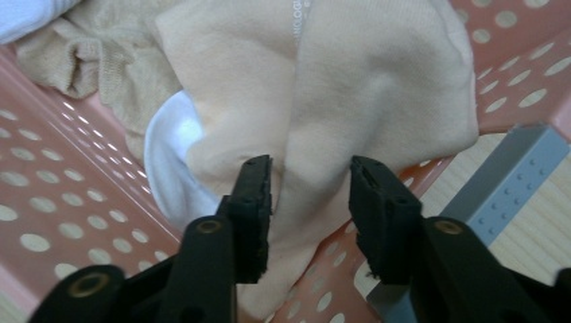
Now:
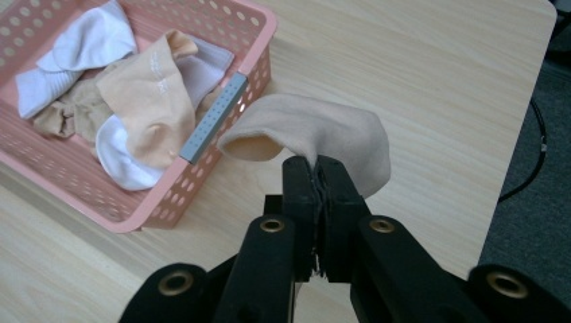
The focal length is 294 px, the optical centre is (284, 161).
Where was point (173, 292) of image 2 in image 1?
on the gripper
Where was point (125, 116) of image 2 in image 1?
[206, 101]
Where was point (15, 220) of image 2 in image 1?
out of view
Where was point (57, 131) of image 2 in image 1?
[63, 85]
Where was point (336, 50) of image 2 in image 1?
out of view
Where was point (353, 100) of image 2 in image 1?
out of view
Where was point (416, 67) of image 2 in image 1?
out of view
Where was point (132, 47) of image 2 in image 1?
out of view
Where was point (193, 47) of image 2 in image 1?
out of view
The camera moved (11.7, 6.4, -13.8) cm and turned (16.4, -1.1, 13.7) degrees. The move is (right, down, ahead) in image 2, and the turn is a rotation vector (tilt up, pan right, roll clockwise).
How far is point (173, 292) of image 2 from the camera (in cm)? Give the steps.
In image 1: it moves with the camera, so can't triangulate
Estimated depth ≈ 5.4 cm
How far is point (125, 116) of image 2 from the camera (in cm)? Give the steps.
In image 1: (206, 101)
Lens distortion: small
Corrected for the turn = (206, 101) rotated by (-16.4, 1.1, -13.7) degrees = (211, 205)
Disparity in y = 205 − 116 = 89 px
Pixels from centre = 205 − 161 = 44 px
Depth = (focal length × move down − pixels from centre × move ahead) / disparity = (294 × 6.4 − 44 × (-13.8)) / 89 = (1881.6 − (-607.2)) / 89 = 2488.8 / 89 = 28.0 cm
